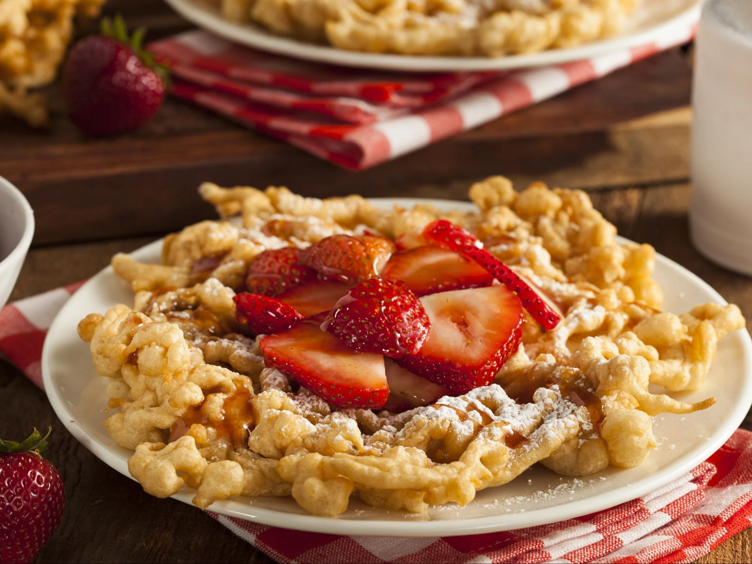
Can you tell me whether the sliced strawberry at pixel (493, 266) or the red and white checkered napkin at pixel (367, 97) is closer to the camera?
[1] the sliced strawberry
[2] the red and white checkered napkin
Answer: 1
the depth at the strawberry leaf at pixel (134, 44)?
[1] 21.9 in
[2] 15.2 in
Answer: 1
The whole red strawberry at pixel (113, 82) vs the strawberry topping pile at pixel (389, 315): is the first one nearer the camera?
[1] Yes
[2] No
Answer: 2
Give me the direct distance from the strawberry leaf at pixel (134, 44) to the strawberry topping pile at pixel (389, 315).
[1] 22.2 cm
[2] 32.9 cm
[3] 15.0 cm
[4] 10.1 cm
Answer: 1
